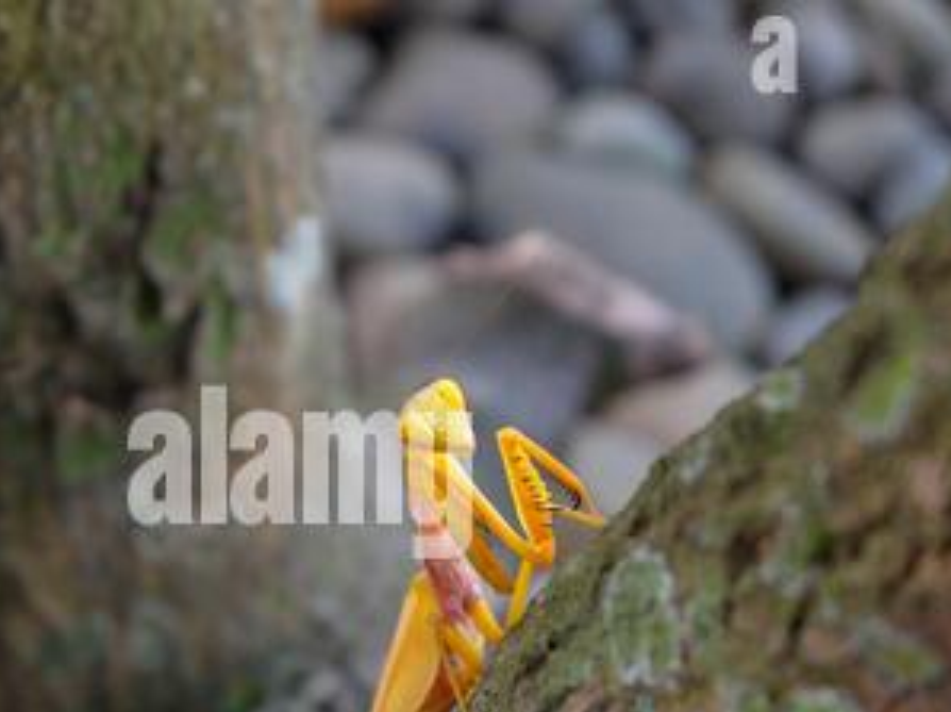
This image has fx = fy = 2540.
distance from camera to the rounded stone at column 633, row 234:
72.8cm
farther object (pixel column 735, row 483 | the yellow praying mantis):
the yellow praying mantis
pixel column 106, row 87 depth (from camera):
39.3cm
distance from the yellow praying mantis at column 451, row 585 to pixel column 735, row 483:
5.7cm
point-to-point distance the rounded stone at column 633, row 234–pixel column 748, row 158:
5.8cm
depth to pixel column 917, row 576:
28.0cm
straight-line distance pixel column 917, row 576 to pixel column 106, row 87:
16.6cm
